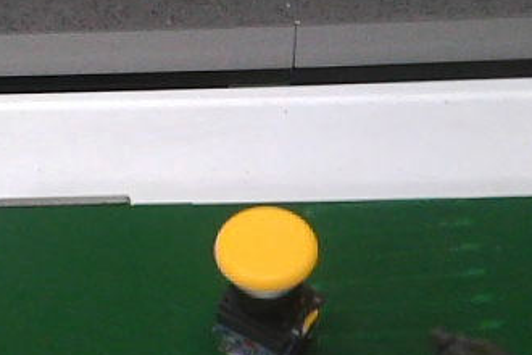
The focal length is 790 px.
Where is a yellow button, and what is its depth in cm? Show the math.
Position in the image: (268, 247)
Edge pixels: (215, 250), (316, 250)
Size in pixels = 316 - 215 = 101 px
Real size ≈ 3.9 cm
Depth = focal length * real size / size in pixels = 790 * 3.9 / 101 = 30.5 cm
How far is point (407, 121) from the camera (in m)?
0.534
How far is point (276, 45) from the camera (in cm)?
54.8
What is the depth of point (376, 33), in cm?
53.4
